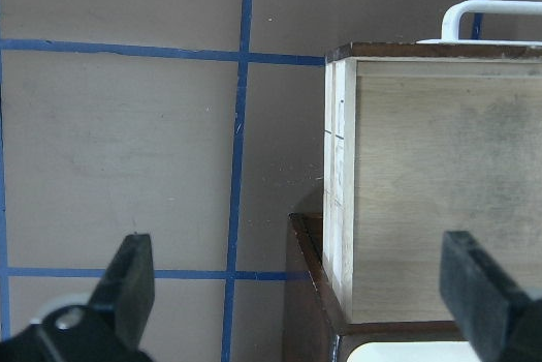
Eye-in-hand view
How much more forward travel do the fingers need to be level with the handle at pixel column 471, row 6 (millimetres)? ~218 millimetres
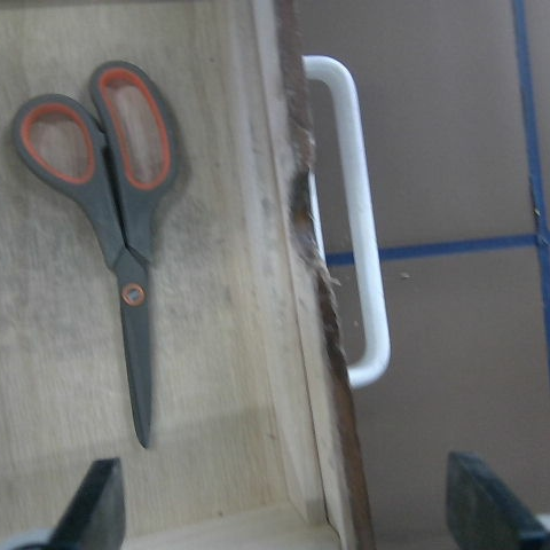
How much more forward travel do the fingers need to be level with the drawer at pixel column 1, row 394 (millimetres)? ~102 millimetres
